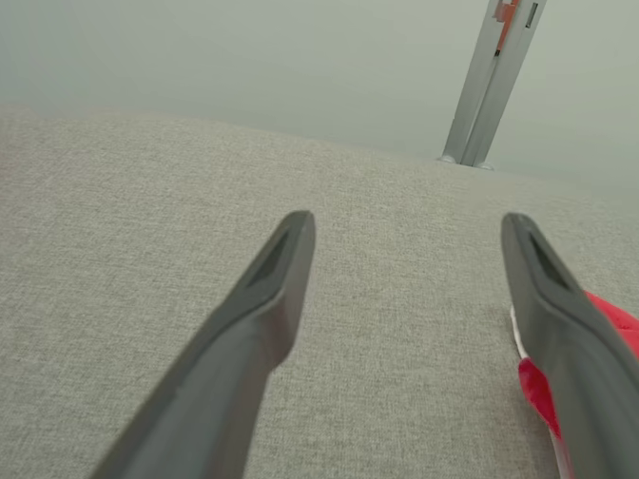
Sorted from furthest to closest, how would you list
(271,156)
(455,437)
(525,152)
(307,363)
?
(525,152)
(271,156)
(307,363)
(455,437)

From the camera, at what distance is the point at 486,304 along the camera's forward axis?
27.2cm

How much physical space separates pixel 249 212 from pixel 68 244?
10.2 centimetres

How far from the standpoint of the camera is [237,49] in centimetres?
68.2

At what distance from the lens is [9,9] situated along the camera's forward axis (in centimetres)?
68.3

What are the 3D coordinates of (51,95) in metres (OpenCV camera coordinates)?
(-0.408, -0.223, 0.753)

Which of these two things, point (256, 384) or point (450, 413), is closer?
point (256, 384)

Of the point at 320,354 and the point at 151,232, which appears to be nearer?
the point at 320,354

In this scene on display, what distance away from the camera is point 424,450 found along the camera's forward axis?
0.202m

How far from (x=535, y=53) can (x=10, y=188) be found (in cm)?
65.3

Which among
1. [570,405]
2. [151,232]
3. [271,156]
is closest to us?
[570,405]

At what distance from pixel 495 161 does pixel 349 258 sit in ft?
1.825

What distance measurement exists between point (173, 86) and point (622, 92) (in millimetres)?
700

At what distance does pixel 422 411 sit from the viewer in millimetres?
216

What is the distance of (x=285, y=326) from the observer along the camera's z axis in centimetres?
8.8

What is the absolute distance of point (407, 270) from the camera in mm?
288

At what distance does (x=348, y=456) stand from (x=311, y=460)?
1.5 centimetres

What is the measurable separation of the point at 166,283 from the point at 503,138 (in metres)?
0.631

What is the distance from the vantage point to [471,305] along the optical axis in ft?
0.884

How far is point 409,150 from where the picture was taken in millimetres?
751

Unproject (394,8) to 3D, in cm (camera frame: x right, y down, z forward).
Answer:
(10.3, -32.7, 62.1)

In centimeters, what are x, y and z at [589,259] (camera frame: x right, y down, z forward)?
(20.0, 1.6, 32.3)

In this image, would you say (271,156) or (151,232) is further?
(271,156)
